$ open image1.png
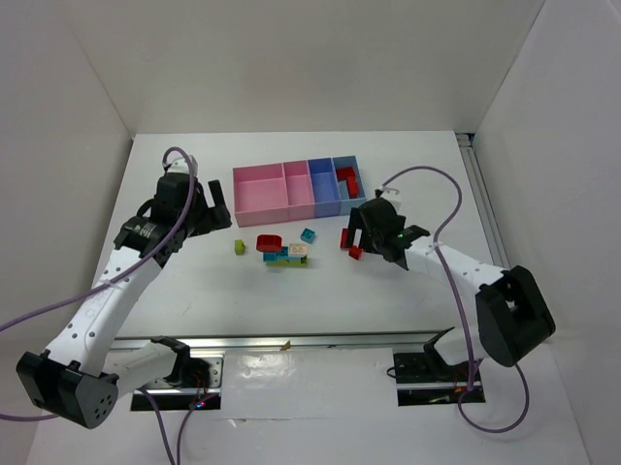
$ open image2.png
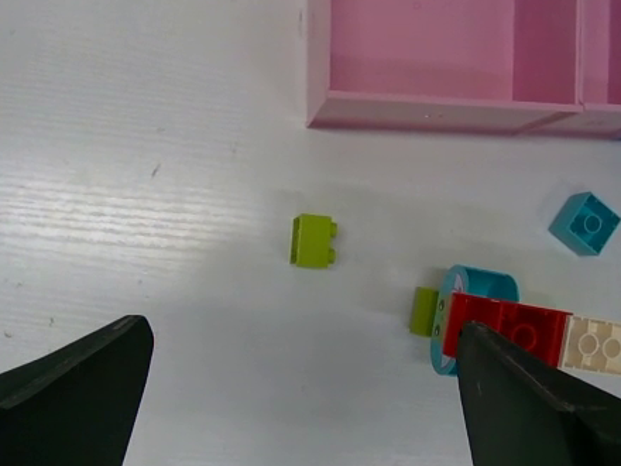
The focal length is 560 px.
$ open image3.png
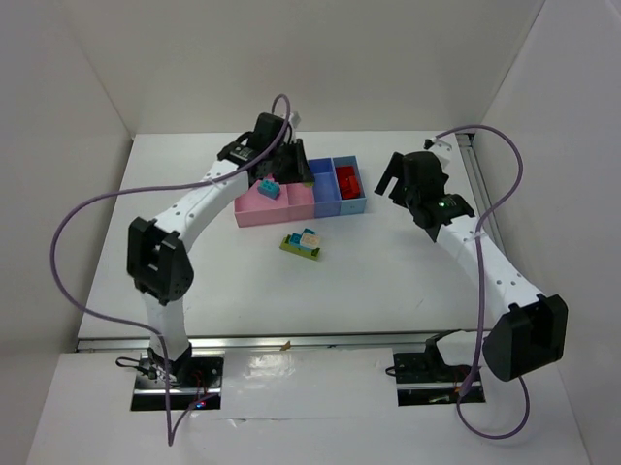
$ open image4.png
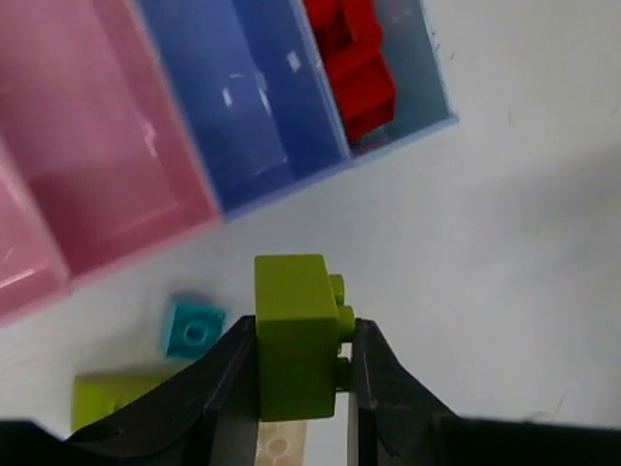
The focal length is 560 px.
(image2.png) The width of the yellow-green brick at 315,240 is 24 millimetres.
